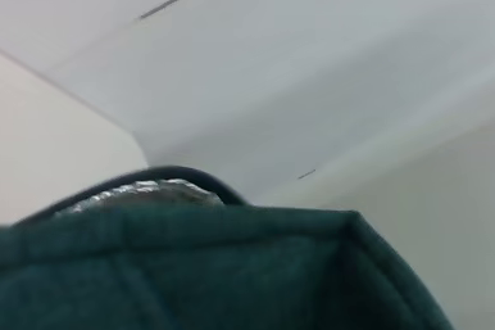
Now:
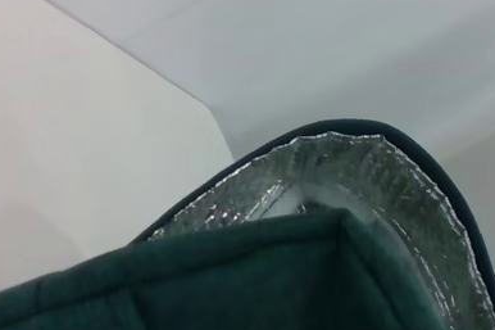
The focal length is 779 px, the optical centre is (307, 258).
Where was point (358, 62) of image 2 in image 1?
[274, 90]
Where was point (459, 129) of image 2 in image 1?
[378, 153]
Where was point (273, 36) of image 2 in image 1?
[190, 65]
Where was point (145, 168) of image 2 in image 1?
[65, 189]
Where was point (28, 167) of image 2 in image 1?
out of view
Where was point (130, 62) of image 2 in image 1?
[50, 89]
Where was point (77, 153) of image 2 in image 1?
out of view
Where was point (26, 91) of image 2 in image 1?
out of view
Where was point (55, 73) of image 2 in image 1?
out of view
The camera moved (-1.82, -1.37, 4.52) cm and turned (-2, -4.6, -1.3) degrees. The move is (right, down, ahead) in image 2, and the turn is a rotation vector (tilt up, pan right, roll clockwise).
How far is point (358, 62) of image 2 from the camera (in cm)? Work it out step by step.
Same point in image 1: (274, 90)
Lens distortion: small
Without the rotation = (274, 90) rotated by (2, 4.6, 1.3) degrees = (341, 61)
Shift in x = 341 − 358 = -17 px
Pixels from centre = 341 − 307 = 34 px
Depth = (focal length × move right − pixels from centre × move ahead) / shift = (779 × (-1.82) − 34 × 4.52) / (-17) = (-1417.78 − 153.68) / (-17) = -1571.46 / (-17) = 92.4 cm
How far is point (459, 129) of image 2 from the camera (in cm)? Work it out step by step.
Same point in image 1: (378, 153)
Lens distortion: small
Without the rotation = (378, 153) rotated by (2, 4.6, 1.3) degrees = (445, 126)
Shift in x = 445 − 459 = -14 px
Pixels from centre = 445 − 307 = 138 px
Depth = (focal length × move right − pixels from centre × move ahead) / shift = (779 × (-1.82) − 138 × 4.52) / (-14) = (-1417.78 − 623.76) / (-14) = -2041.54 / (-14) = 145.8 cm
